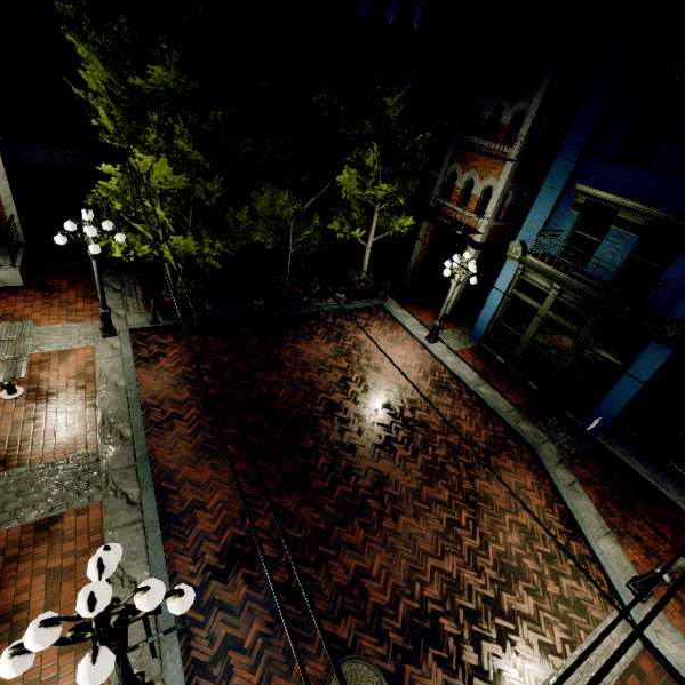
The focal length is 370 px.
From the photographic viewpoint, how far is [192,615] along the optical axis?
6.05 m

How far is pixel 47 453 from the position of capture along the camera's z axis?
7.55 meters

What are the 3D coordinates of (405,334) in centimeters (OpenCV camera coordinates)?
(250, -32, 1455)

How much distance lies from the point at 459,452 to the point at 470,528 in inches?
85.3

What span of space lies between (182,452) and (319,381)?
4352 millimetres

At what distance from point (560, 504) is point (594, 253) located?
7371 mm

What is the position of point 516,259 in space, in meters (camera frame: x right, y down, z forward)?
(6.04, -2.90, 12.75)

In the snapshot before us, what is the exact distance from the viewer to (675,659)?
22.9ft

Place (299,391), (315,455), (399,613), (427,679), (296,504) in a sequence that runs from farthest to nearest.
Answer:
(299,391) → (315,455) → (296,504) → (399,613) → (427,679)

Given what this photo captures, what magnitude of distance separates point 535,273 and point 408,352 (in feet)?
16.7

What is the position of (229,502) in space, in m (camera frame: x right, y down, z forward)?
(-2.36, 3.34, 7.67)

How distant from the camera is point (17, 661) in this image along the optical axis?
9.81 feet

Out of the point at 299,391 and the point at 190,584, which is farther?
the point at 299,391

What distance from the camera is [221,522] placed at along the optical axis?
24.1 feet

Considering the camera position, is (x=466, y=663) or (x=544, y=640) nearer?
(x=466, y=663)

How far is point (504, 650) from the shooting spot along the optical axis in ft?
21.8

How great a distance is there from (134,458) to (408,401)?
744cm

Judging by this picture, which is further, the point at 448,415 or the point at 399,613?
the point at 448,415

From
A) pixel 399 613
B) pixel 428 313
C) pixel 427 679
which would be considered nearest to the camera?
pixel 427 679

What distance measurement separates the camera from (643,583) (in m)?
7.68

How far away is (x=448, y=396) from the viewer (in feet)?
39.4

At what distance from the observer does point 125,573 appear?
20.3 feet

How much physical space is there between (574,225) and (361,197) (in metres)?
6.88
